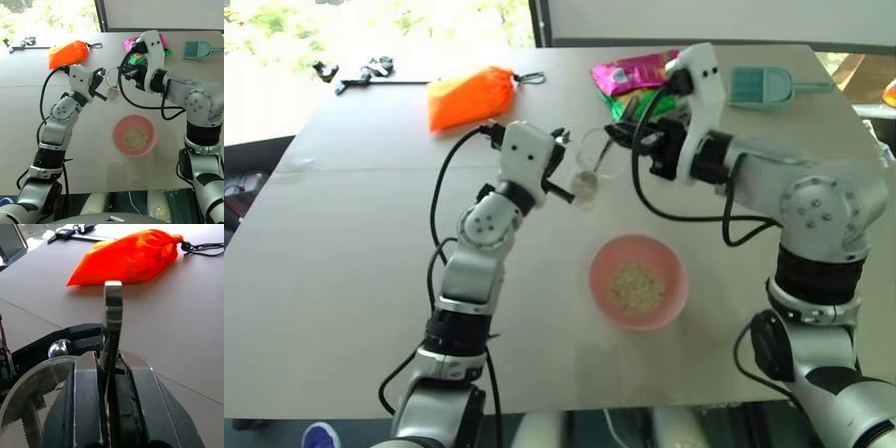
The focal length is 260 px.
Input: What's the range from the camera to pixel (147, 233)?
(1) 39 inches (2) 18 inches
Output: (2) 18 inches
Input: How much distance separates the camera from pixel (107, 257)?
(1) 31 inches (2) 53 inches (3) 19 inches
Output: (3) 19 inches
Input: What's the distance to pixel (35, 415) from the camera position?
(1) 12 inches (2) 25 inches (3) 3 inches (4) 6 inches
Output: (4) 6 inches
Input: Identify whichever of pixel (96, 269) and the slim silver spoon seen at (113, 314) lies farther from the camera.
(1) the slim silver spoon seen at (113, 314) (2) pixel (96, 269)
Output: (2) pixel (96, 269)
